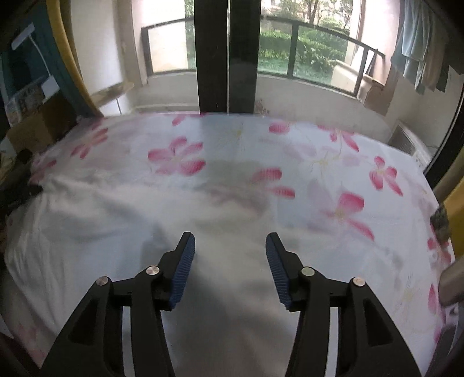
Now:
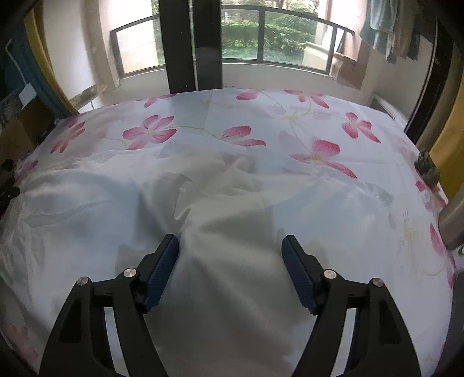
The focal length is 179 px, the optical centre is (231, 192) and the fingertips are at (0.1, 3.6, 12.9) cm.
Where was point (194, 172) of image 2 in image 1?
[220, 222]
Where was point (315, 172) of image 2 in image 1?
[338, 232]
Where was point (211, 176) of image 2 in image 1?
[240, 232]
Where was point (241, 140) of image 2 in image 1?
[271, 186]
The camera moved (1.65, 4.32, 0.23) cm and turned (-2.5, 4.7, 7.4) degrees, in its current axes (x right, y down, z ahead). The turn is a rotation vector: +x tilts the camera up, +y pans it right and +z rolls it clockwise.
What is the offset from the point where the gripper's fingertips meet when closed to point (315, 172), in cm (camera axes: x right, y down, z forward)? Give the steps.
Match in image 1: (338, 232)
Lens distortion: too large to triangulate
Estimated depth ≈ 17.7 cm
Right of the camera ≈ 9.1 cm
Down from the camera ≈ -2.2 cm
From the fingertips = (right, down, depth) − fingertips = (9.1, -2.2, 17.7) − (0.1, 3.6, 12.9) = (9.0, -5.8, 4.8) cm
Between the fingers? no
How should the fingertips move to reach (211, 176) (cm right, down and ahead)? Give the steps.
Match in image 1: (240, 232)
Lens distortion: small
Corrected for the turn = (240, 232) rotated by (2.5, -4.7, -7.4) degrees = (230, 223)
Shift in y = 223 − 176 = 47 px
Pixels from centre = 223 − 192 = 31 px
Depth = (focal length × move down − pixels from centre × move ahead) ÷ shift = (179 × 4.32 − 31 × 0.23) ÷ 47 = (773.28 − 7.13) ÷ 47 = 766.15 ÷ 47 = 16.3 cm
Right of the camera = (x − centre x) × depth ÷ focal length = (211 − 231) × 16.3 ÷ 179 = -1.8 cm
Down from the camera = (y − centre y) × depth ÷ focal length = (176 − 192) × 16.3 ÷ 179 = -1.5 cm
From the fingertips = (right, down, depth) − fingertips = (-1.8, -1.5, 16.3) − (0.1, 3.6, 12.9) = (-1.9, -5.1, 3.4) cm
Between the fingers? no
